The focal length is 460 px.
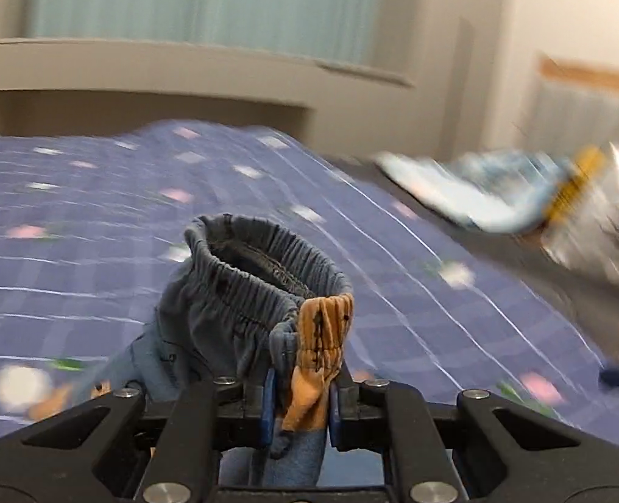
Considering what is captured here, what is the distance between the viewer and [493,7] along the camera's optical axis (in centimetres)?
198.3

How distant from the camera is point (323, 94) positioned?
1.869 m

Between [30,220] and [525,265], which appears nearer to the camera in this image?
[30,220]

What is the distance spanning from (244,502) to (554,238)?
0.962 metres

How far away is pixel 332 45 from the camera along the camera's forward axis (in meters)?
2.231

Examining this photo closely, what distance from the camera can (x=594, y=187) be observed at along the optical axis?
778 millimetres

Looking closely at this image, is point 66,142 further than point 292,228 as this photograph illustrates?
Yes

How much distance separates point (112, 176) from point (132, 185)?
8.4 centimetres

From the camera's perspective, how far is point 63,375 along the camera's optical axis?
29.5cm

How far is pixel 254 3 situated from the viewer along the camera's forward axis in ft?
6.569

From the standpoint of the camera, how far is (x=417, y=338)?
16.35 inches

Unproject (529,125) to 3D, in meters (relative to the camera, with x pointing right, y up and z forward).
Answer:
(0.903, 0.520, 1.678)

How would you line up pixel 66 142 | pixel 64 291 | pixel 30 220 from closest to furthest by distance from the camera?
1. pixel 64 291
2. pixel 30 220
3. pixel 66 142

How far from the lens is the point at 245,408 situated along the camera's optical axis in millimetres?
102

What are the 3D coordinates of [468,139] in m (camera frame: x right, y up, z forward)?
(0.819, 0.580, 2.217)

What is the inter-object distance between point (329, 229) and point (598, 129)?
1.298 metres

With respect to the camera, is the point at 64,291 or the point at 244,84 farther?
the point at 244,84

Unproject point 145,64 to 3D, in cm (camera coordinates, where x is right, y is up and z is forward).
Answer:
(-62.1, 71.6, 156.3)

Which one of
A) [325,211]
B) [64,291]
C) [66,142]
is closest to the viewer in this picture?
[64,291]

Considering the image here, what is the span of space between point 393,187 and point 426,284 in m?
0.713

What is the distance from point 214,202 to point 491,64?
198.2 cm

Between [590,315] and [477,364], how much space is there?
1.197 feet

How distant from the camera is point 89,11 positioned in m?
1.745
